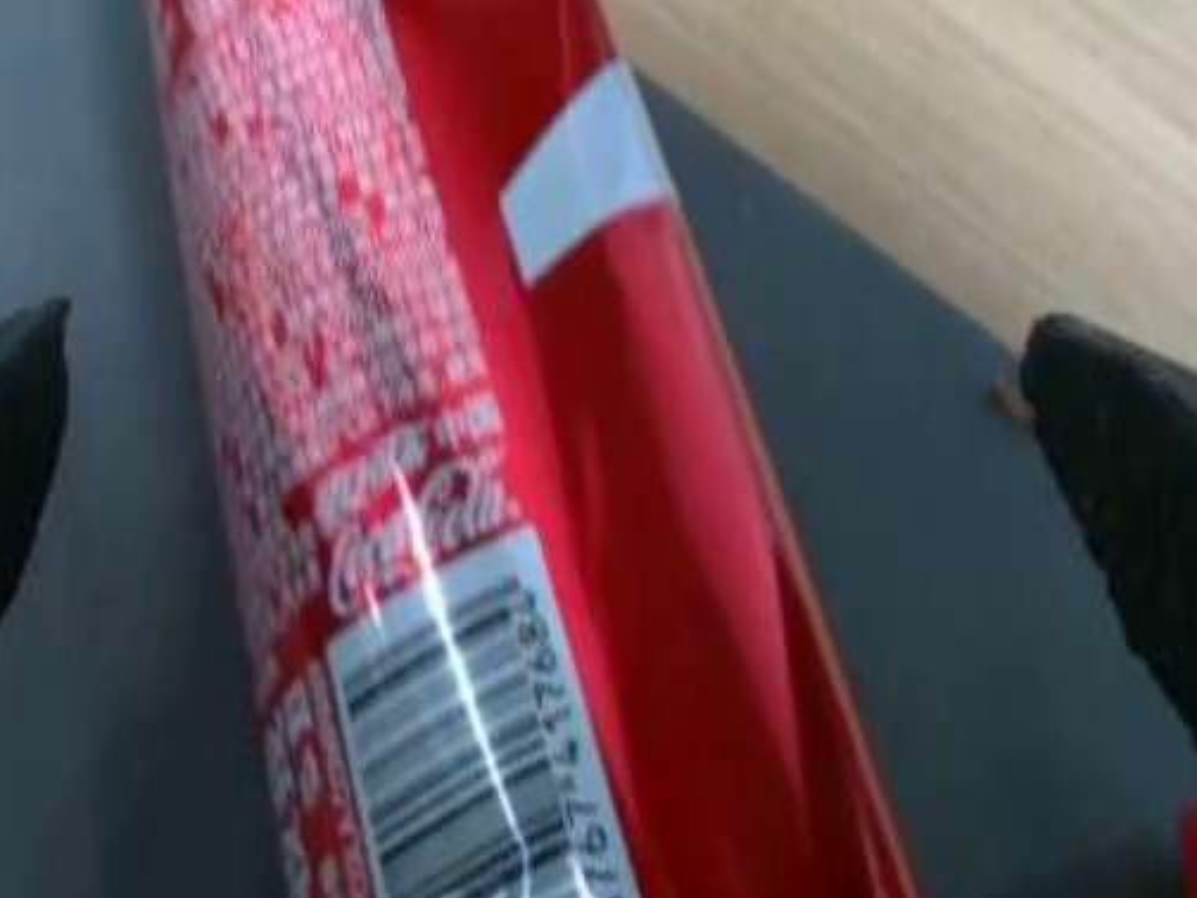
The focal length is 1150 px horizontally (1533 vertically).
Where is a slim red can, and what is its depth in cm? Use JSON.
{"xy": [445, 386], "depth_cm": 10.5}
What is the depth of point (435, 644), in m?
0.096
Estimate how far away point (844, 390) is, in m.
0.188
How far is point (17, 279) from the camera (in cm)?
15.7
